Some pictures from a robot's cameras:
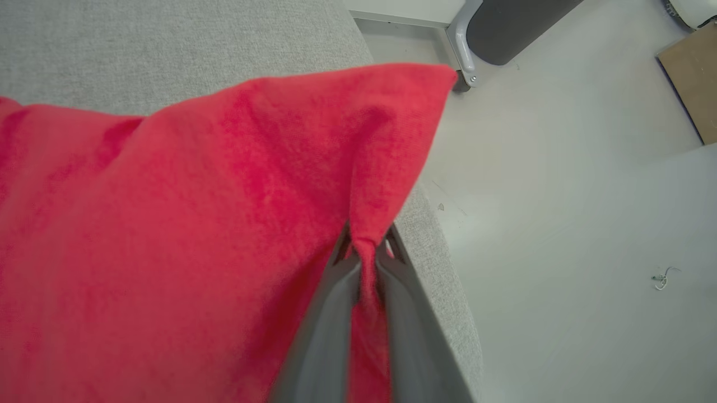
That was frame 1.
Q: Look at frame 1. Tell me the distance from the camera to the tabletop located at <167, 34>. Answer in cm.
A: 19.7 cm.
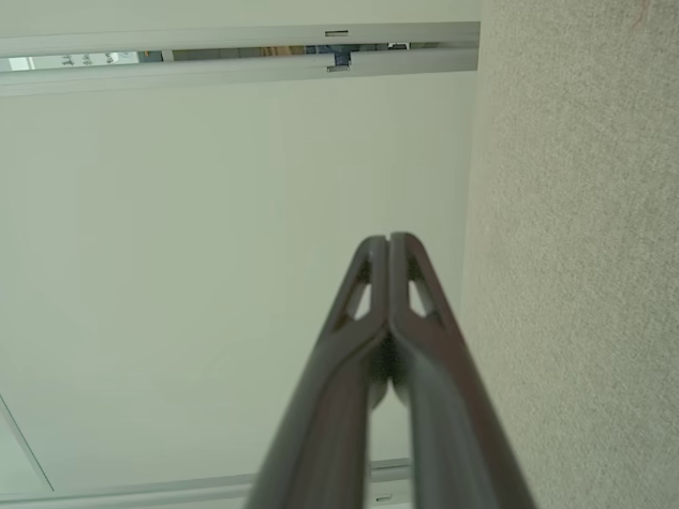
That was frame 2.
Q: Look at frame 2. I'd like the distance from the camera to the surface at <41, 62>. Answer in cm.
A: 77.5 cm.
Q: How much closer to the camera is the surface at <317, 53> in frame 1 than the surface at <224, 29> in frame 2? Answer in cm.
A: 52.3 cm.
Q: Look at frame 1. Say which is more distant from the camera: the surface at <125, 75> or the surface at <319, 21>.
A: The surface at <319, 21>.
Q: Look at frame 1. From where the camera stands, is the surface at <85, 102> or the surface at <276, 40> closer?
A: The surface at <85, 102>.
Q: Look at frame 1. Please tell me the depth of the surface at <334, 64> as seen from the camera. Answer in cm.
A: 25.2 cm.
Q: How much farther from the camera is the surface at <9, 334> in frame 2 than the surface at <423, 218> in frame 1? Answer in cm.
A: 82.9 cm.
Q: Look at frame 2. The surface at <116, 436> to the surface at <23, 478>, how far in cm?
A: 27.6 cm.
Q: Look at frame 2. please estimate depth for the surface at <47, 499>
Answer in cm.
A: 134.2 cm.
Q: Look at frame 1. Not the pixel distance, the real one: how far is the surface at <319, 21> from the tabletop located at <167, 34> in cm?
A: 13.4 cm.
